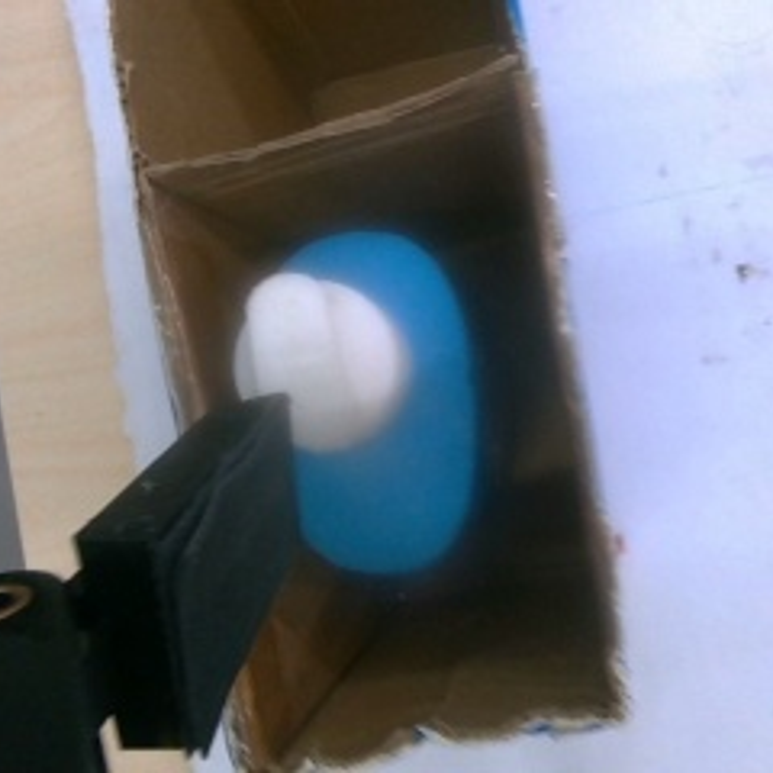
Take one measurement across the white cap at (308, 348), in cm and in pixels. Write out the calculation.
True size ≈ 3.5 cm
Edge pixels: (250, 294), (386, 421)
Size in pixels = √((386 − 250)² + (421 − 294)²) = 186 px
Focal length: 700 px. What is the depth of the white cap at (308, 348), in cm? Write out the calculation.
Distance = focal length × true size ÷ size in pixels = 700 × 3.5 ÷ 186 = 13.2 cm
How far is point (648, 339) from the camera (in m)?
0.32
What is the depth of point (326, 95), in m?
0.33
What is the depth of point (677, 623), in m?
0.31
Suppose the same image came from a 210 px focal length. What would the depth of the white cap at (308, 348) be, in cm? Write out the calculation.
Distance = focal length × true size ÷ size in pixels = 210 × 3.5 ÷ 186 = 4.0 cm
